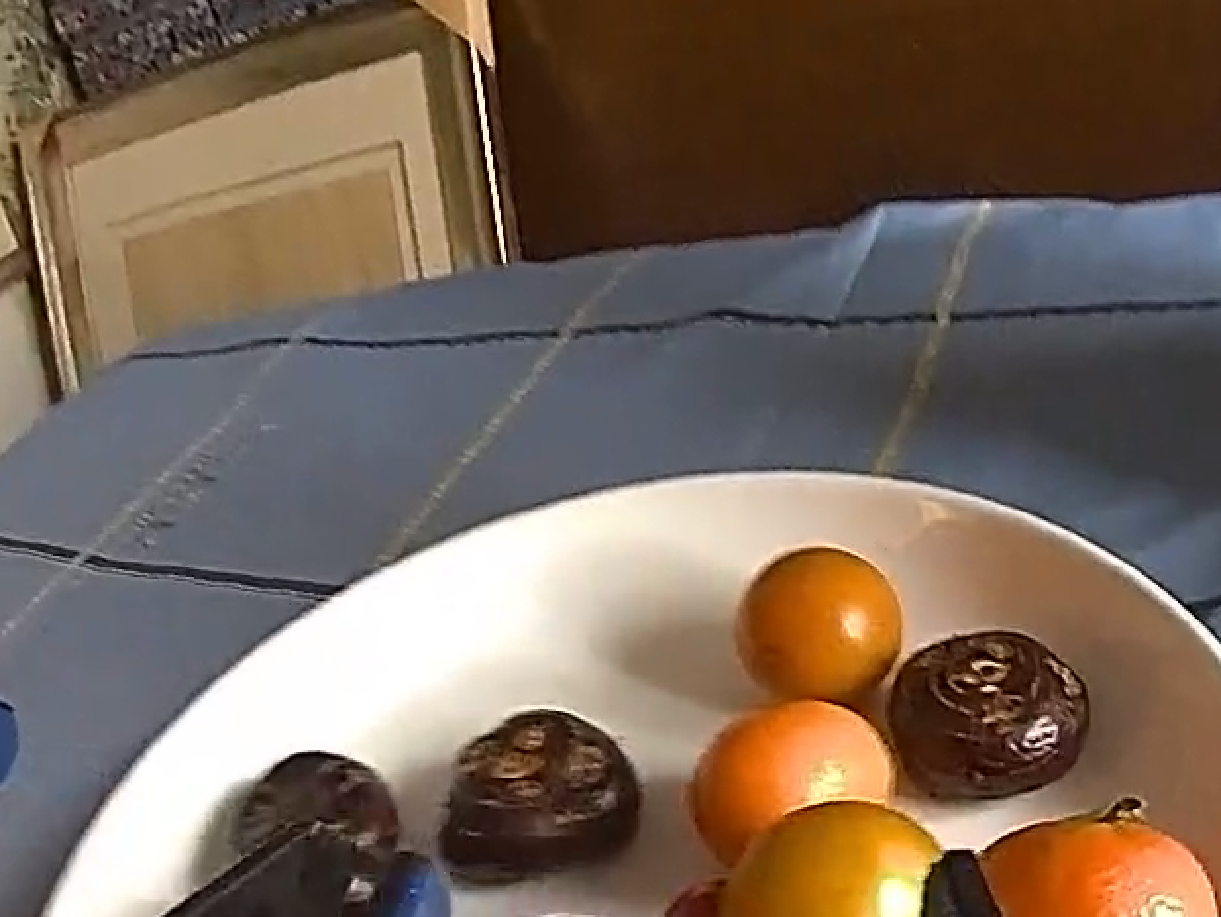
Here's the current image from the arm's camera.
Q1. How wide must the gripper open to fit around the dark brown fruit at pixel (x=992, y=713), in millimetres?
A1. About 42 millimetres.

